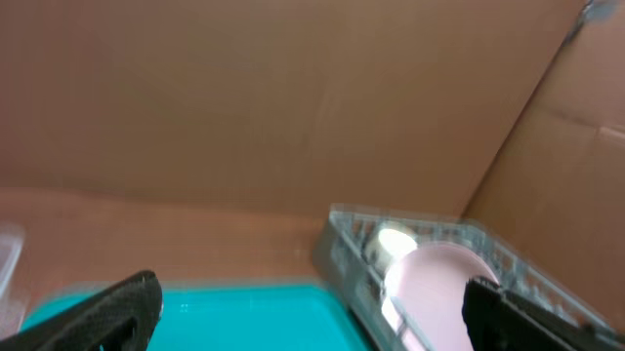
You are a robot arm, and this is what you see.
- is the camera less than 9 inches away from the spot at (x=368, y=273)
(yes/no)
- no
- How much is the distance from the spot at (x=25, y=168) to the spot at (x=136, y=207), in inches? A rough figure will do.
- 7 inches
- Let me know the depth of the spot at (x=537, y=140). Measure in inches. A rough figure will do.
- 37 inches
